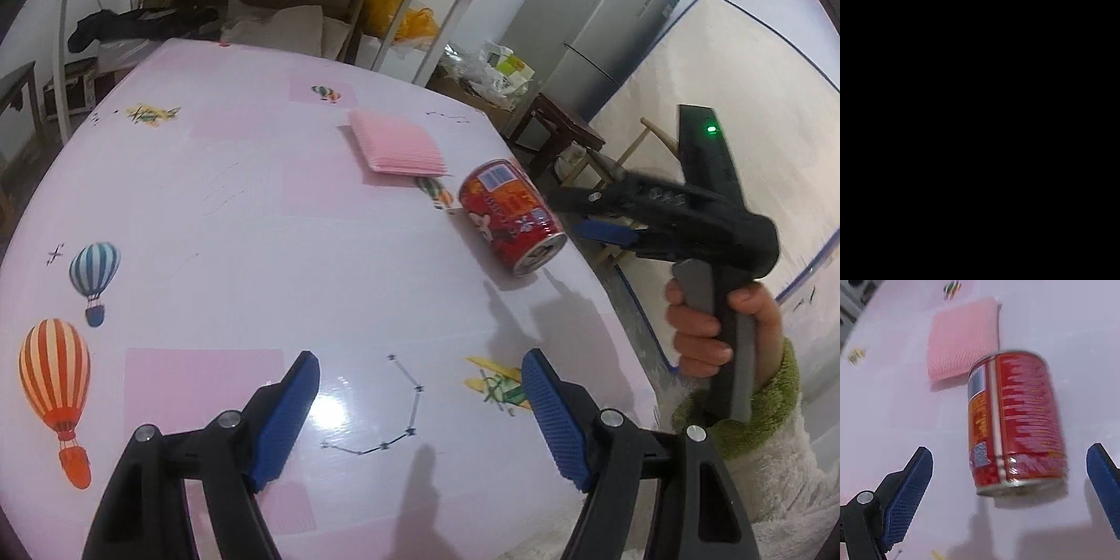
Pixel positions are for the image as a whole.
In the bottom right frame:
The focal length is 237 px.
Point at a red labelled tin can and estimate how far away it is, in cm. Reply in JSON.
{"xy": [1016, 421], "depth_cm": 13.9}
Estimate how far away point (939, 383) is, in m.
0.268
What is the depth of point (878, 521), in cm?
6.0
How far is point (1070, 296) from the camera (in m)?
0.257
